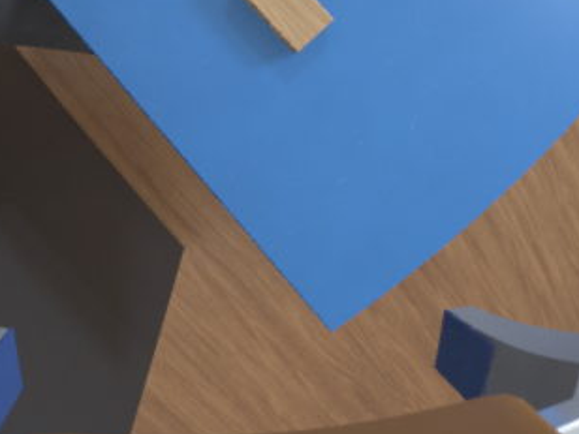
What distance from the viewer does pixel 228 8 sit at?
0.362 m

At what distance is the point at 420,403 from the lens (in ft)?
4.797

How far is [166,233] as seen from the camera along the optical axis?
3.770 feet

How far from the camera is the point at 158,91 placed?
1.231 ft

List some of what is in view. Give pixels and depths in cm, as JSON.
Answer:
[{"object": "block", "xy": [281, 2], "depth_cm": 34.7}]

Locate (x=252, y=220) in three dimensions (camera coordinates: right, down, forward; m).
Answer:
(-0.033, 0.003, 0.419)

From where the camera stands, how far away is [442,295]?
134.4cm

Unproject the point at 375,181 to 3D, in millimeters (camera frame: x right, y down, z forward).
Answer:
(78, -31, 422)

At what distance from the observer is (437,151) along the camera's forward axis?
1.382 ft

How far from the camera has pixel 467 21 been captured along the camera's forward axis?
0.390 metres

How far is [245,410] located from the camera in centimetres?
138.9
